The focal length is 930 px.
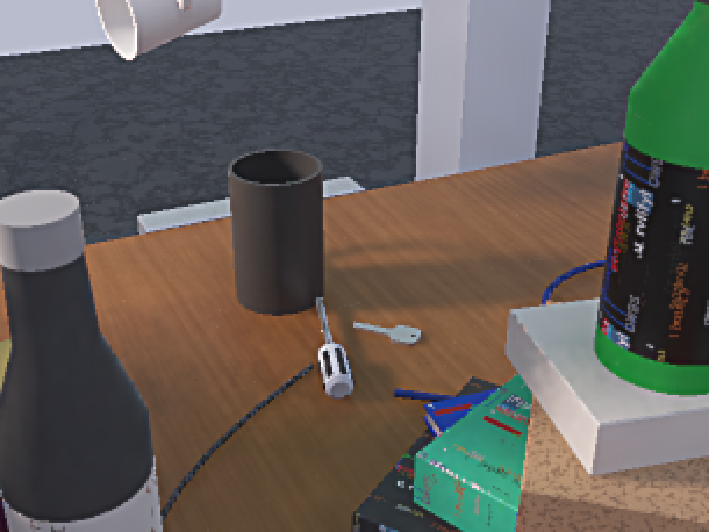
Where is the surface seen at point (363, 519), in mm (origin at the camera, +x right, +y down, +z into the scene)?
(4, 127, 467)

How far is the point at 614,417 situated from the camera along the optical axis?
382mm

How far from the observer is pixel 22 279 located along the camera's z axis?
31.6 centimetres

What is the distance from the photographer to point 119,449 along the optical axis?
0.347 m

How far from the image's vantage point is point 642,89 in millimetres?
361

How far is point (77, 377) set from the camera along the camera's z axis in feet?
1.098

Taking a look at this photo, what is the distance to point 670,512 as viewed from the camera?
37.3 cm

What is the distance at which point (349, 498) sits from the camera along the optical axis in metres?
0.526

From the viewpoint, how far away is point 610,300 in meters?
0.401

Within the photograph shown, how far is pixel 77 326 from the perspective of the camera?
330 mm
